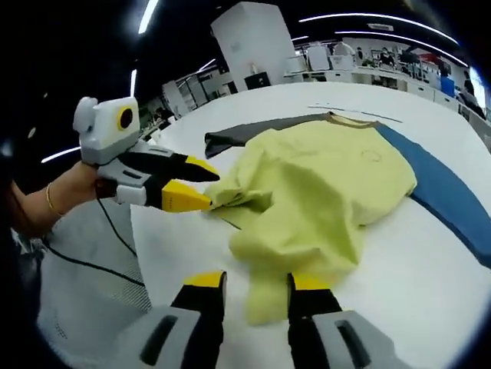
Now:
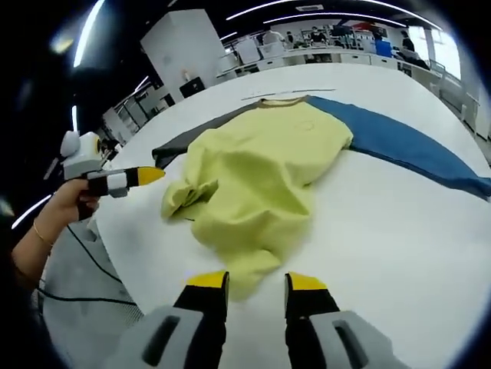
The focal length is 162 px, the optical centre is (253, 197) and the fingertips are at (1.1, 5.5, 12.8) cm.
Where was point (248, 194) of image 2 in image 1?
[301, 220]
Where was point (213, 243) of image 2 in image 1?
[248, 263]
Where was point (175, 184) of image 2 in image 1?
[222, 181]
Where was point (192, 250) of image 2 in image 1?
[222, 258]
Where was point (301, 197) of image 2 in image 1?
[355, 242]
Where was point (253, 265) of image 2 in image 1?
[281, 297]
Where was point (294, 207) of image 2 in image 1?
[345, 252]
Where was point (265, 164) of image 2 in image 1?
[326, 190]
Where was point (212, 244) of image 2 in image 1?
[247, 264]
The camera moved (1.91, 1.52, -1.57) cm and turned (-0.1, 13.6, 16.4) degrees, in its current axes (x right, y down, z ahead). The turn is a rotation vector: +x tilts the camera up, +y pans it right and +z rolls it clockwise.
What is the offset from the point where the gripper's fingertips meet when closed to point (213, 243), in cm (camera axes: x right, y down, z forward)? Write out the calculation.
Match in image 1: (248, 263)
Lens distortion: small
Corrected for the turn = (248, 263) rotated by (0.1, -13.6, -16.4) degrees = (229, 268)
Disparity in y = 268 − 243 = 25 px
Pixels from centre = 268 − 197 = 71 px
Depth = (focal length × move down − pixels from centre × move ahead) ÷ disparity = (162 × 1.52 − 71 × (-1.57)) ÷ 25 = (246.24 − (-111.47)) ÷ 25 = 357.71 ÷ 25 = 14.3 cm
Right of the camera ≈ -3.7 cm
Down from the camera ≈ 4.2 cm
From the fingertips = (right, down, depth) − fingertips = (-3.7, 4.2, 14.3) − (1.1, 5.5, 12.8) = (-4.8, -1.3, 1.5) cm
Between the fingers? no
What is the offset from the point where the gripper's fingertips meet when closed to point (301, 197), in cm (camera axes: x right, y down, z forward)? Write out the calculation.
Match in image 1: (355, 242)
Lens distortion: too large to triangulate
Depth ≈ 14.5 cm
Right of the camera = (x − centre x) × depth ÷ focal length = (301 − 253) × 14.5 ÷ 162 = 4.3 cm
Down from the camera = (y − centre y) × depth ÷ focal length = (197 − 197) × 14.5 ÷ 162 = 0.0 cm
From the fingertips = (right, down, depth) − fingertips = (4.3, 0.0, 14.5) − (1.1, 5.5, 12.8) = (3.2, -5.5, 1.7) cm
Between the fingers? no
